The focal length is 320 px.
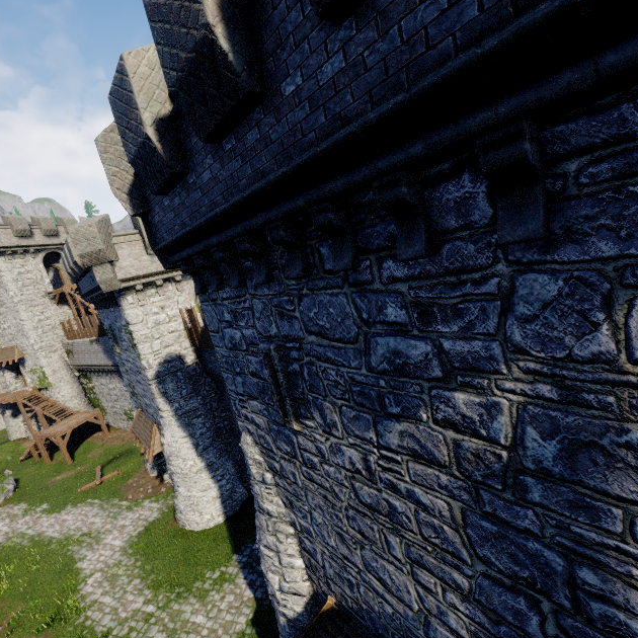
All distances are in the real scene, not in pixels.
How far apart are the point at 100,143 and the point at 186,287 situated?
11419 millimetres

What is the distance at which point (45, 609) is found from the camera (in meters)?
15.8

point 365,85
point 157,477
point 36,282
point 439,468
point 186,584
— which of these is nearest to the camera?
point 365,85

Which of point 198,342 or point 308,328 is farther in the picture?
point 198,342

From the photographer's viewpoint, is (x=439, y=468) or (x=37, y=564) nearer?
(x=439, y=468)

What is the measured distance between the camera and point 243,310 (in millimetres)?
6809

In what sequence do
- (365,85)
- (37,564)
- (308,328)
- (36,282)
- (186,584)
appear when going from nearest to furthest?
1. (365,85)
2. (308,328)
3. (186,584)
4. (37,564)
5. (36,282)

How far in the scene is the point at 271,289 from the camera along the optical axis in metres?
5.76

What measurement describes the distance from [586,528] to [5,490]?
38.6m

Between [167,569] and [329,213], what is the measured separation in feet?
66.1

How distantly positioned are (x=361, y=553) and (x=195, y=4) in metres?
8.60

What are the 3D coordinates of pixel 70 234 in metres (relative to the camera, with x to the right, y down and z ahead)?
(-11.33, -3.85, 14.80)

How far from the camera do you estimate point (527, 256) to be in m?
2.73

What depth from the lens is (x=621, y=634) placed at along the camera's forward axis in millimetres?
3121

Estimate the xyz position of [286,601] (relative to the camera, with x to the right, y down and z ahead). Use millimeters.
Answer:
(-929, 7974, 9180)

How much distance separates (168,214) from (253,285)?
2.62 meters

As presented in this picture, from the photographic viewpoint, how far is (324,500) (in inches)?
266

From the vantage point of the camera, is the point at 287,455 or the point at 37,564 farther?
the point at 37,564

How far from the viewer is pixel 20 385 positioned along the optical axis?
119 ft

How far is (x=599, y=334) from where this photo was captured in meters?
2.53

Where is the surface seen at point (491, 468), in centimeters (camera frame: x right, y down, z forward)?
(192, 166, 361)

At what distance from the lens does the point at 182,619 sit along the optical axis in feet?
44.9

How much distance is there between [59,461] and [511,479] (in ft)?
130
